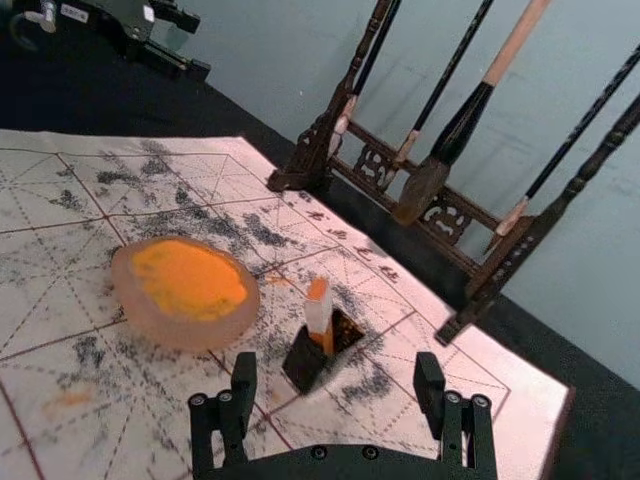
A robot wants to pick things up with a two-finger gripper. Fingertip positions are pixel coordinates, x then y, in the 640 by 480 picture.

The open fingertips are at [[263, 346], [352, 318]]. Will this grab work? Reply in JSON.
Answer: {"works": true}

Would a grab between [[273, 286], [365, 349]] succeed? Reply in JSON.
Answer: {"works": true}

